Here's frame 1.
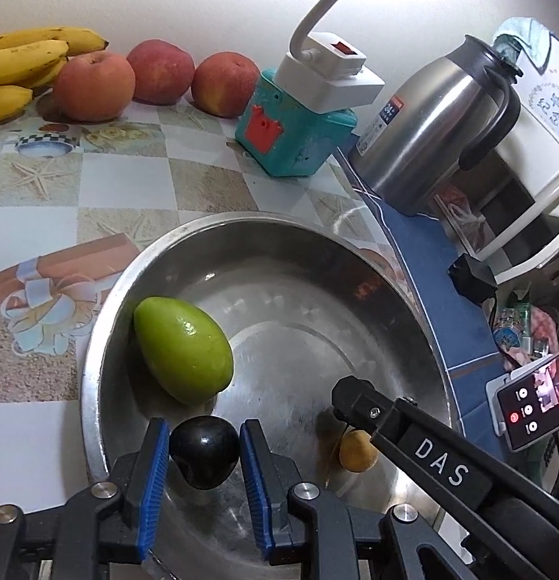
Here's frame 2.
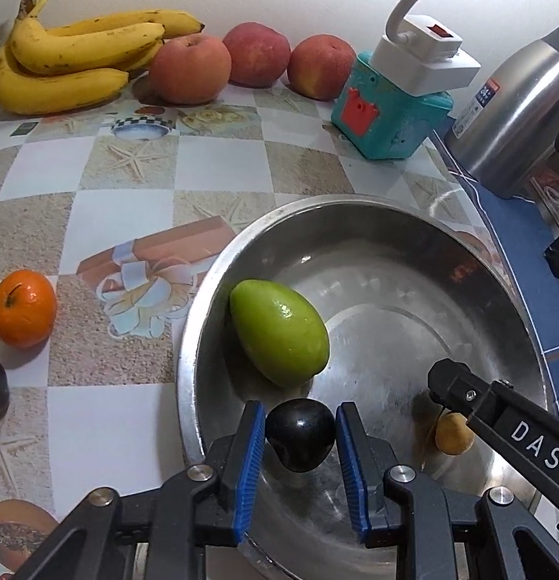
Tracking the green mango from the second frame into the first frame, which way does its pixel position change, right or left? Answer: left
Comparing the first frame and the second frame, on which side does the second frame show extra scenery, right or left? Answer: left
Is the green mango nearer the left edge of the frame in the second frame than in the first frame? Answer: no
